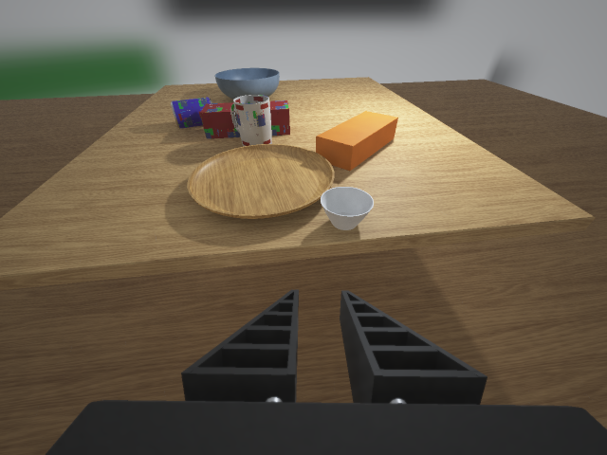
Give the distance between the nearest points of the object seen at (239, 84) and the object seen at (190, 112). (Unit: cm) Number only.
14.4

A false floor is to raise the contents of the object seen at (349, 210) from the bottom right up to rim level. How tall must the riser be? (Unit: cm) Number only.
3.9

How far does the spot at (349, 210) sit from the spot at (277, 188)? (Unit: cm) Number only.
15.0

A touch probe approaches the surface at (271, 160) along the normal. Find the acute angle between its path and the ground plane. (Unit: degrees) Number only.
87

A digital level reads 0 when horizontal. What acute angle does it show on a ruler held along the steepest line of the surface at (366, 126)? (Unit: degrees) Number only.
0

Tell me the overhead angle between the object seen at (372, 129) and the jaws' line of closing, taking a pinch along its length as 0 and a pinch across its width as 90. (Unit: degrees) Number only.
52

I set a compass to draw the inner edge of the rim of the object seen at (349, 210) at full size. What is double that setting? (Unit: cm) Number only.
7.9

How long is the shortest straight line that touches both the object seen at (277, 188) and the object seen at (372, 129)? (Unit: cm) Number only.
1.4

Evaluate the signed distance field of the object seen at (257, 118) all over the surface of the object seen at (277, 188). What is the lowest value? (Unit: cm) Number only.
3.7

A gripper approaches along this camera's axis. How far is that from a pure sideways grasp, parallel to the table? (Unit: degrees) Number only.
40

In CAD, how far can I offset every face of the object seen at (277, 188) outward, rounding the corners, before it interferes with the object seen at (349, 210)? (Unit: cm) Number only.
1.6

